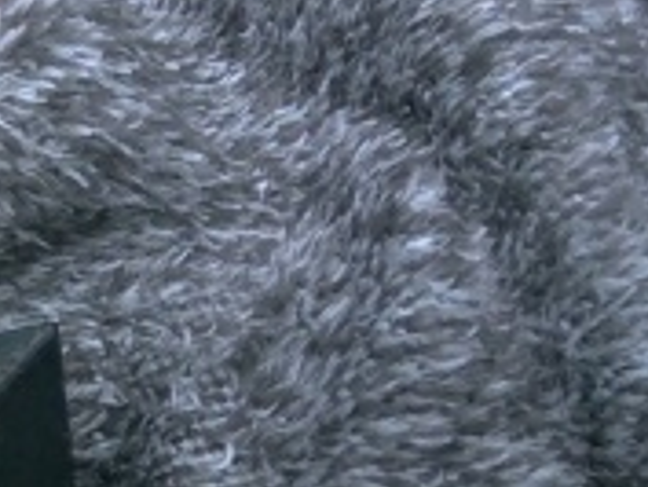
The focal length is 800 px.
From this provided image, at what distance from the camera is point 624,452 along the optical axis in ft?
0.286

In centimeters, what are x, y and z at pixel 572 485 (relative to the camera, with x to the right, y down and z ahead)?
(2.8, 2.8, 8.8)

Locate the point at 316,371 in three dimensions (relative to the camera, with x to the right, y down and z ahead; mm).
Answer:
(-1, 16, 97)

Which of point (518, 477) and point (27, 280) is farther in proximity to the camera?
point (27, 280)

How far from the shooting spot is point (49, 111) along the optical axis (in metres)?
0.120

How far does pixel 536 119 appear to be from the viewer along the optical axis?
0.365 ft

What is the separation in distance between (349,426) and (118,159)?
5.5cm

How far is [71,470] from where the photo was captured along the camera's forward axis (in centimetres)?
8.9

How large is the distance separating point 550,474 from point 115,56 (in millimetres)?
95

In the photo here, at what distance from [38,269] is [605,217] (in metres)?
0.077

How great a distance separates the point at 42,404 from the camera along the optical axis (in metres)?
0.082

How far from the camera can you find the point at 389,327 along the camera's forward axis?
0.099m

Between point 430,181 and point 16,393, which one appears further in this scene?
point 430,181

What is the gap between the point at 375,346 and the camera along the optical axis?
0.322 ft

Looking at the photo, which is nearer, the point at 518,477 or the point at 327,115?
the point at 518,477

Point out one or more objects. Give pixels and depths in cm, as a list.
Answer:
- grey cloth (389, 291): 10.2 cm

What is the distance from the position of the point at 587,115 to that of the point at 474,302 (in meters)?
0.033

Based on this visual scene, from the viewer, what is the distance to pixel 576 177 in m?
0.104
